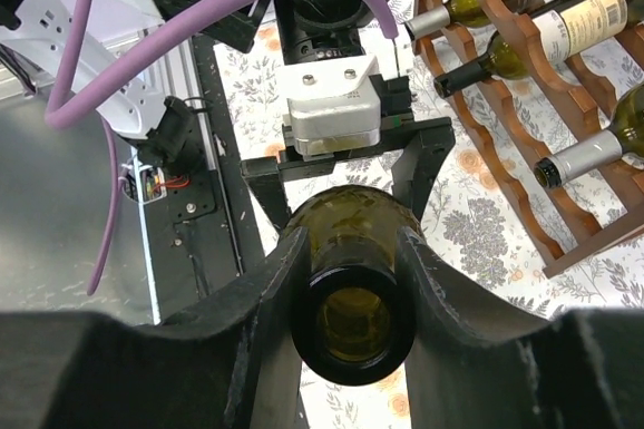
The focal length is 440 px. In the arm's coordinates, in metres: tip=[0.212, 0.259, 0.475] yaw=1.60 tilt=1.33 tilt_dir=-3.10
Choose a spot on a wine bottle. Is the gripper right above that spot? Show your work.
Wine bottle: pixel (353, 317)
Where the gripper would land: (351, 239)
Offset right in the picture ≈ 0.001 m
Offset up in the picture ≈ -0.028 m
Picture right, in the arm's axes = (cos(yaw), sin(yaw)) = (cos(1.60), sin(1.60)) = (-0.029, 1.000)
Picture up, in the arm's axes = (-sin(yaw), cos(yaw)) = (-1.000, -0.029)
Move = offset right × picture right + offset up × picture up = 0.001 × (-0.029, 1.000) + (-0.028) × (-1.000, -0.029) = (0.028, 0.002) m
New position = tip + move = (0.212, 0.259) + (0.028, 0.002) = (0.240, 0.261) m
Length of the move = √(0.028² + 0.002²) = 0.028 m
Lined up (within 0.02 m)? 0.028 ≥ 0.02, so no
